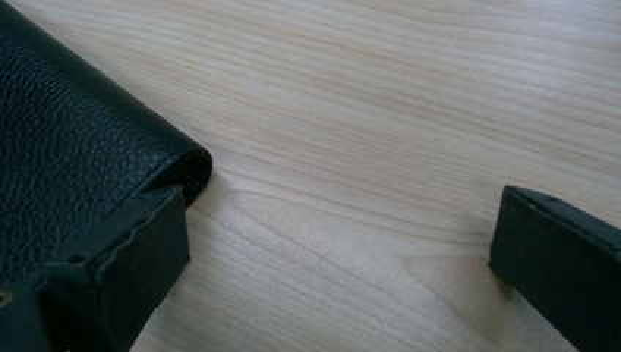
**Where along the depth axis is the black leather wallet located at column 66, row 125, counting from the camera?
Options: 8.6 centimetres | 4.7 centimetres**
8.6 centimetres

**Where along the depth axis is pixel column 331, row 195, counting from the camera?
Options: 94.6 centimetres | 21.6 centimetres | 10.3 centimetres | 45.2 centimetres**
10.3 centimetres

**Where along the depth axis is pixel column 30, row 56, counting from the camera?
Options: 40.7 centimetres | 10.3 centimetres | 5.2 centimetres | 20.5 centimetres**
10.3 centimetres

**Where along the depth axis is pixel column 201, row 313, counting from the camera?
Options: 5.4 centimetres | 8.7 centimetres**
8.7 centimetres

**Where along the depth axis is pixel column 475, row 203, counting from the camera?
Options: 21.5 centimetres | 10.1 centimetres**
10.1 centimetres

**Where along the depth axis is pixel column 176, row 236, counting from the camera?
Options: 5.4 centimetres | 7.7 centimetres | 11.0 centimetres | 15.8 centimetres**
7.7 centimetres

